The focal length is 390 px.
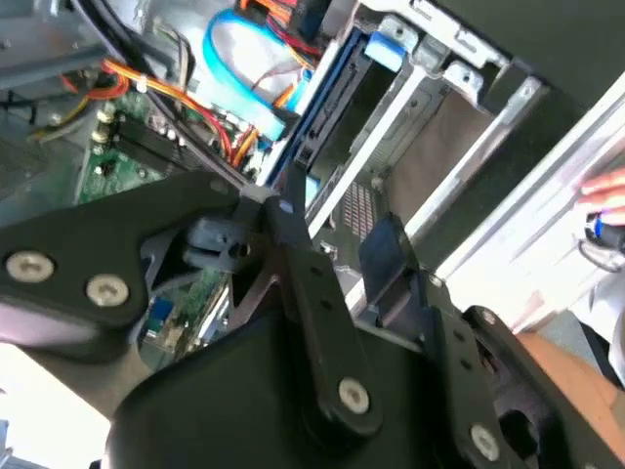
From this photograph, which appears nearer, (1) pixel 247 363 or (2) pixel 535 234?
(1) pixel 247 363

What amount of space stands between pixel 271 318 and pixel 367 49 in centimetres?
12.9

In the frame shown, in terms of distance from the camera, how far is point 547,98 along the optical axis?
0.511 feet

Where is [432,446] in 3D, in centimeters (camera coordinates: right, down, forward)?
(2.2, 3.9, 7.0)

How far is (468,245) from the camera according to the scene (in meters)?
0.395

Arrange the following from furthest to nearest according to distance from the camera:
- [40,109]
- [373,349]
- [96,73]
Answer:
[40,109] > [96,73] > [373,349]

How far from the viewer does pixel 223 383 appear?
2.50 inches

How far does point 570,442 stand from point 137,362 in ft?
0.294

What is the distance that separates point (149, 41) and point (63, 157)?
0.433 feet

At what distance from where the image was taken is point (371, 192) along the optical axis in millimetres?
343

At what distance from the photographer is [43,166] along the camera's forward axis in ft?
1.062

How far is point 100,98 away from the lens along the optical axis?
0.977 ft

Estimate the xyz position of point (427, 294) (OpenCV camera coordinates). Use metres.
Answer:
(0.033, 0.018, 0.110)

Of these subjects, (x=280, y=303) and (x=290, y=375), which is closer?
(x=290, y=375)

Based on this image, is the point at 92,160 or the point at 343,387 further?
the point at 92,160

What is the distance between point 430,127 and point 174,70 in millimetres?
217

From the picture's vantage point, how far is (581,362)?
40.5cm

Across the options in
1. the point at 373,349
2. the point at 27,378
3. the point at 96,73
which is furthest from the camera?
the point at 96,73

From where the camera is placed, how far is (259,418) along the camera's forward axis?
6.1 cm

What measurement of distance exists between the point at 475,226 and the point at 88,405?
17.4cm

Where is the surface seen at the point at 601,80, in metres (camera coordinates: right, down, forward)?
(0.113, -0.059, 0.149)

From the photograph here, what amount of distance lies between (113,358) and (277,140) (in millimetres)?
109

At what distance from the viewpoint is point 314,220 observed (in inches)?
8.53
